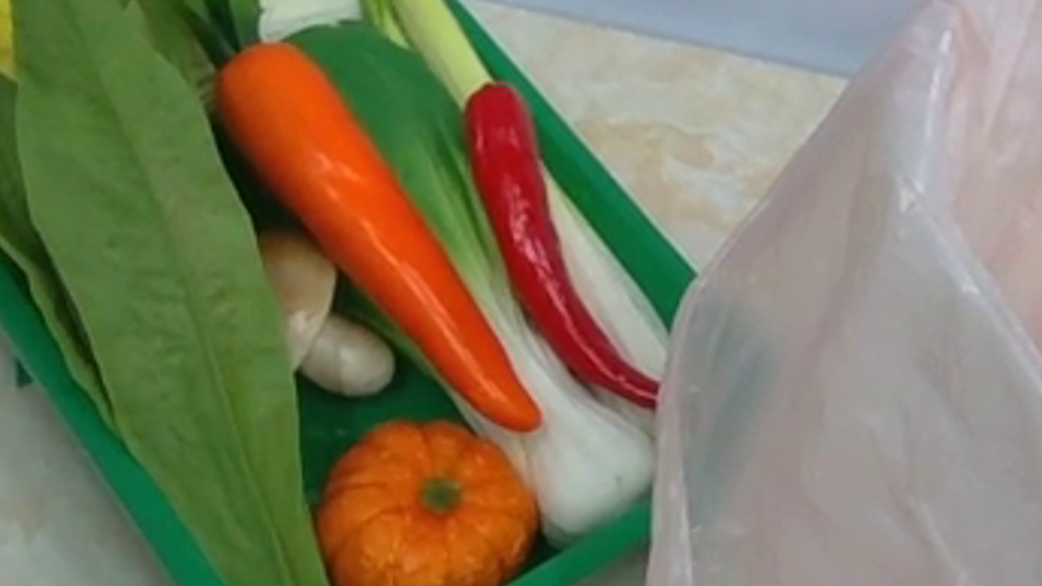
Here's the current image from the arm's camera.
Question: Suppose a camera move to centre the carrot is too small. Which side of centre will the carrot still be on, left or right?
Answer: Left

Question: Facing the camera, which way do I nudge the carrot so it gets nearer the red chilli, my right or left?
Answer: Left

